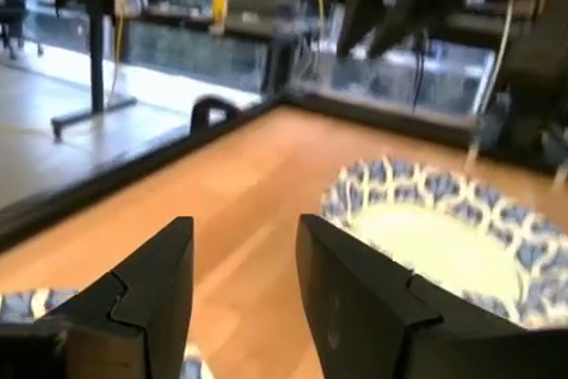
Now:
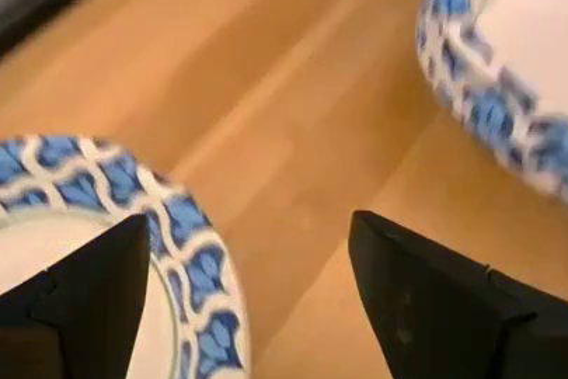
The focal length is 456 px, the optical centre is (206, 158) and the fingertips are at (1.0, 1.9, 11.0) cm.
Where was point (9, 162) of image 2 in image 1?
[20, 305]
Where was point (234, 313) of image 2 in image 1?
out of view
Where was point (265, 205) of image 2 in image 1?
[224, 356]
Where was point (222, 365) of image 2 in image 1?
out of view
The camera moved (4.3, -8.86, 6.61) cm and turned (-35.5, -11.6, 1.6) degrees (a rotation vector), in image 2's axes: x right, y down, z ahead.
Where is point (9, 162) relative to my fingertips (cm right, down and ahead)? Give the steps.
Same point in image 1: (20, 305)
Lens distortion: small
With the camera's turn undone = (20, 305) rotated by (35.5, 11.6, -1.6) degrees = (124, 16)
Disparity in y = 16 − 162 = -146 px
Pixels from centre = 16 − 158 = -142 px
Depth = (focal length × move down − pixels from centre × move ahead) / disparity = (456 × (-8.86) − (-142) × 6.61) / (-146) = (-4040.16 − (-938.62)) / (-146) = -3101.54 / (-146) = 21.2 cm
Right of the camera = (x − centre x) × depth / focal length = (9 − 206) × 21.2 / 456 = -9.2 cm
Down from the camera = (y − centre y) × depth / focal length = (162 − 158) × 21.2 / 456 = 0.2 cm
Offset = (right, down, depth) − fingertips = (-9.2, 0.2, 21.2) − (1.0, 1.9, 11.0) = (-10.2, -1.7, 10.2) cm
Between the fingers? no
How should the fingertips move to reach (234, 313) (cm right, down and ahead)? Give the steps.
Same point in image 1: out of view, so can't triangulate
Depth ≈ 17.6 cm
Right of the camera = (x − centre x) × depth / focal length = (234 − 206) × 17.6 / 456 = 1.1 cm
Down from the camera = (y − centre y) × depth / focal length = (313 − 158) × 17.6 / 456 = 6.0 cm
Offset = (right, down, depth) − fingertips = (1.1, 6.0, 17.6) − (1.0, 1.9, 11.0) = (0.1, 4.1, 6.6) cm
Between the fingers? no
